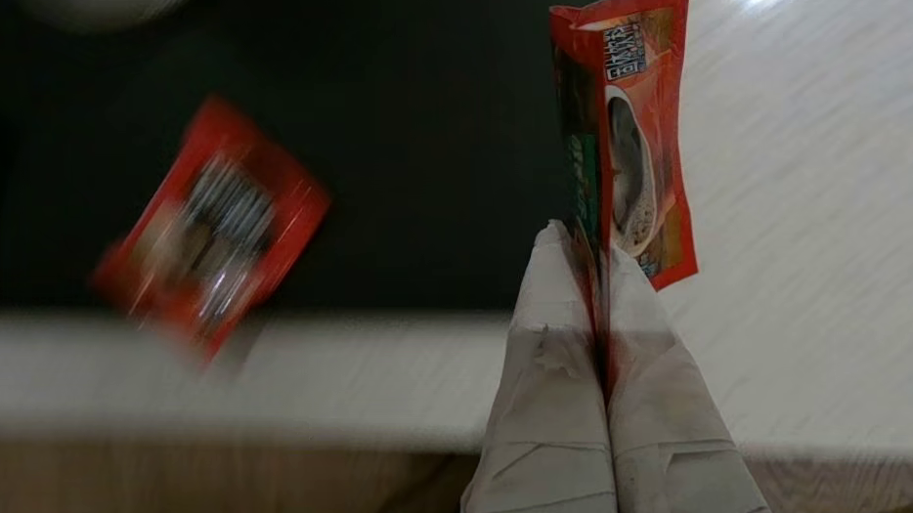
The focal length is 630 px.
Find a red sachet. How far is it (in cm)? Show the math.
Location: (204, 257)
Edges: (159, 322), (274, 144)
Size in the image = √((274 − 159)² + (322 − 144)²) = 212 px
Real size ≈ 8.3 cm
Depth = focal length × real size ÷ size in the image = 630 × 8.3 ÷ 212 = 24.7 cm
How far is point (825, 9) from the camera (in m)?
0.197
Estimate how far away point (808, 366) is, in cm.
21.3
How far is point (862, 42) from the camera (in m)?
0.196
